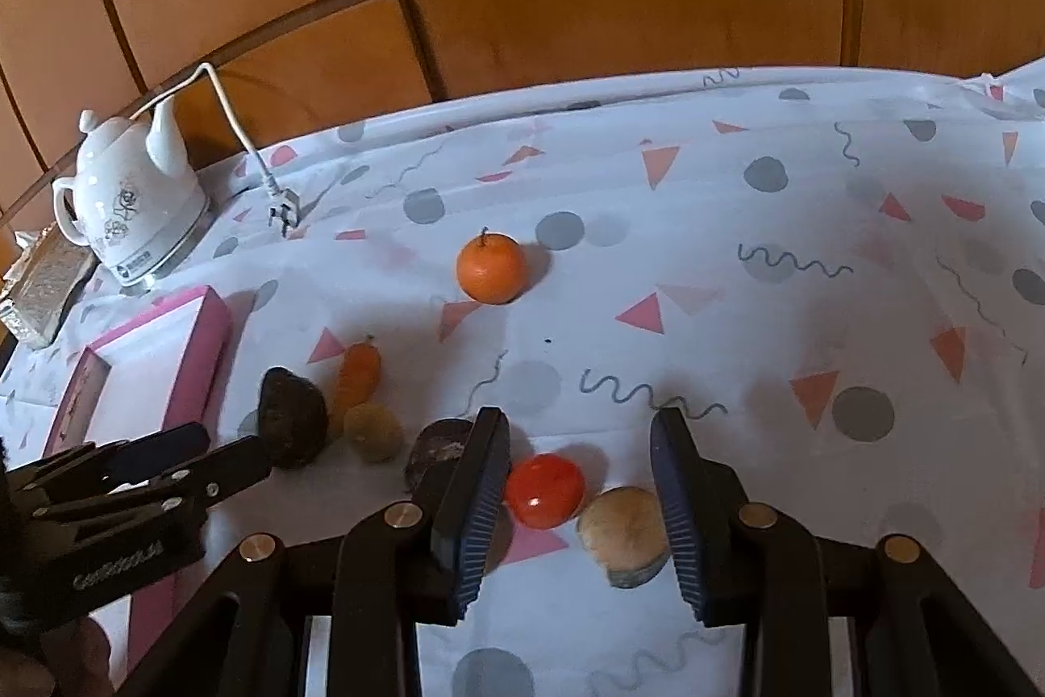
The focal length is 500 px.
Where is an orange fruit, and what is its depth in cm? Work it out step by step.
Location: (489, 269)
Edges: (458, 256), (526, 280)
Span in the image = sqrt((526 - 458)^2 + (280 - 256)^2) = 72 px
Physical span ≈ 4.0 cm
Depth = focal length * physical span / span in the image = 500 * 4.0 / 72 = 27.8 cm
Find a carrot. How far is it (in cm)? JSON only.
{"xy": [363, 364], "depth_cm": 23.6}
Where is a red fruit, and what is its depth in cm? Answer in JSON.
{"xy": [547, 487], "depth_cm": 17.3}
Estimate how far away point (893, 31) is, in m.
0.35
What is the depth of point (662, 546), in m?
0.15
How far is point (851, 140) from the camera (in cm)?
29.7
